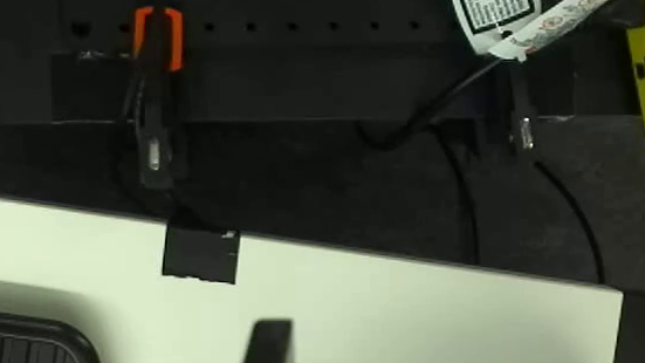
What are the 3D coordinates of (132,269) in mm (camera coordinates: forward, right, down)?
(571, -125, 59)

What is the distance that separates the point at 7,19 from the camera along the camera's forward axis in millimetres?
549

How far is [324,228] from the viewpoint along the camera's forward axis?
4.341ft

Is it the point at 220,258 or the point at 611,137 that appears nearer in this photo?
the point at 220,258

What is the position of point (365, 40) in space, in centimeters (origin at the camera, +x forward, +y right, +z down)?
(56.5, 2.9, -9.1)

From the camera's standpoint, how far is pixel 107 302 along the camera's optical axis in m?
0.571

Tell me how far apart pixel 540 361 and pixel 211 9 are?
1.051 feet

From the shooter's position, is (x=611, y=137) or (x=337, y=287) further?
(x=611, y=137)

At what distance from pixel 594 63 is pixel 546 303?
0.165 m

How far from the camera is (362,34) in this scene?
0.564 metres

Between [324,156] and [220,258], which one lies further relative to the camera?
[324,156]

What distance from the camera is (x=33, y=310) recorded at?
1.871 feet

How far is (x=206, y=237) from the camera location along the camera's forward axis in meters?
0.572

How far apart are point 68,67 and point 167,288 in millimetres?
154

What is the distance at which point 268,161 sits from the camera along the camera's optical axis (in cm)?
131.5

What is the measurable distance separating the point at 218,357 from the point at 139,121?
0.169 m

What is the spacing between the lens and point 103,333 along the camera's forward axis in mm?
572

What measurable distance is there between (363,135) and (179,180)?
0.796 meters

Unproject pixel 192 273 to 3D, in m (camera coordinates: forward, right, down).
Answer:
(0.572, -0.086, 0.062)

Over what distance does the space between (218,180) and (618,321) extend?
32.41 inches

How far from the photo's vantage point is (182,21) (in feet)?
1.799
